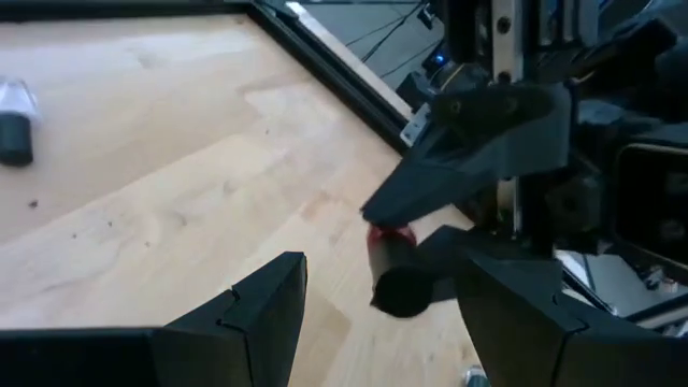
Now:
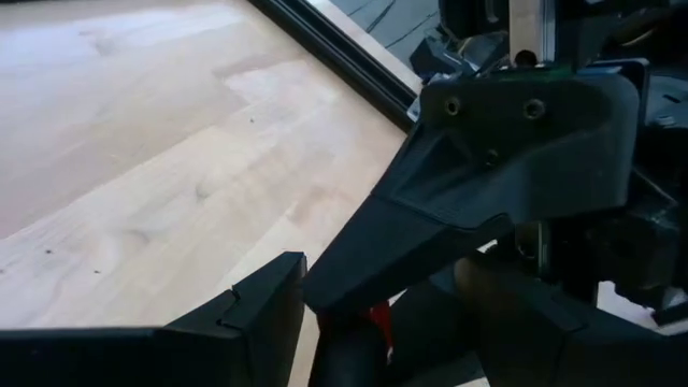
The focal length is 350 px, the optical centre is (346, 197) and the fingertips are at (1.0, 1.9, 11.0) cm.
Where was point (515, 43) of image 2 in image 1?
[497, 67]
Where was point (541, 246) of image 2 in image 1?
[515, 213]
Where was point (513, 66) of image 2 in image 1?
[495, 81]
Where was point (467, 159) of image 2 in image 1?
[463, 144]
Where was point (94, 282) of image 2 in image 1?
[145, 252]
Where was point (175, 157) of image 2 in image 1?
[207, 157]
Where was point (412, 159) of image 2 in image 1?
[427, 142]
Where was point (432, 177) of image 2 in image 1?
[442, 154]
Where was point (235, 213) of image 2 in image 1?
[257, 207]
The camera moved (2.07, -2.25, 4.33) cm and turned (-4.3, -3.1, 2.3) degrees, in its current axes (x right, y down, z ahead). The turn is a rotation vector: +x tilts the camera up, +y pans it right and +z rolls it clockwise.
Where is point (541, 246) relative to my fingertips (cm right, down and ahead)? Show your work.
Same point in image 1: (515, 213)
Lens distortion: small
Corrected for the turn = (515, 213) rotated by (4.3, 3.1, -2.3) degrees = (539, 179)
Shift in y = 179 - 246 = -67 px
Pixels from centre = 179 - 197 = -18 px
Depth = (focal length * move down - pixels from centre * move ahead) / shift = (350 * (-2.25) - (-18) * 4.33) / (-67) = (-787.5 - (-77.94)) / (-67) = -709.56 / (-67) = 10.6 cm
Right of the camera = (x - centre x) * depth / focal length = (541 - 346) * 10.6 / 350 = 5.9 cm
Down from the camera = (y - centre y) * depth / focal length = (246 - 197) * 10.6 / 350 = 1.5 cm
Offset = (right, down, depth) - fingertips = (5.9, 1.5, 10.6) - (1.0, 1.9, 11.0) = (4.9, -0.4, -0.4) cm
Between the fingers? maybe
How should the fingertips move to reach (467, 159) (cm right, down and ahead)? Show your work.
Same point in image 1: (463, 144)
Lens distortion: small
Corrected for the turn = (463, 144) rotated by (4.3, 3.1, -2.3) degrees = (484, 110)
Shift in y = 110 - 159 = -49 px
Pixels from centre = 110 - 197 = -87 px
Depth = (focal length * move down - pixels from centre * move ahead) / shift = (350 * (-2.25) - (-87) * 4.33) / (-49) = (-787.5 - (-376.71)) / (-49) = -410.79 / (-49) = 8.4 cm
Right of the camera = (x - centre x) * depth / focal length = (467 - 346) * 8.4 / 350 = 2.9 cm
Down from the camera = (y - centre y) * depth / focal length = (159 - 197) * 8.4 / 350 = -0.9 cm
Offset = (right, down, depth) - fingertips = (2.9, -0.9, 8.4) - (1.0, 1.9, 11.0) = (1.9, -2.8, -2.6) cm
Between the fingers? no
